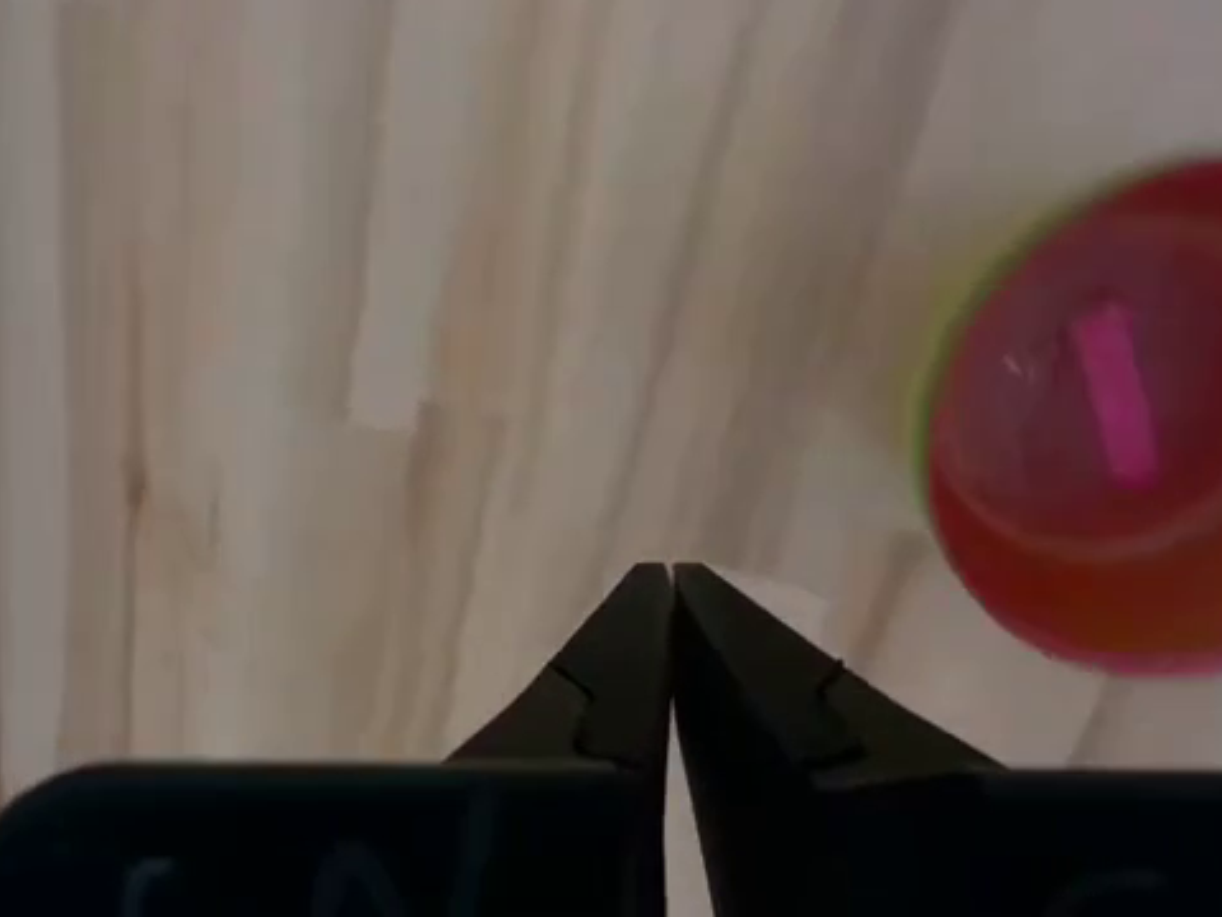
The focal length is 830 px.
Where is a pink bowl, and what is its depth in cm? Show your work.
Location: (1126, 408)
Edges: (1171, 169), (1171, 668)
Span in the image = 668 - 169 = 499 px
Real span ~ 13.6 cm
Distance from the camera = focal length * real span / span in the image = 830 * 13.6 / 499 = 22.6 cm
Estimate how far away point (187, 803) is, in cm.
3.4
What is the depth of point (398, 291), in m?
0.240
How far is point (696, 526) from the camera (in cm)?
25.2
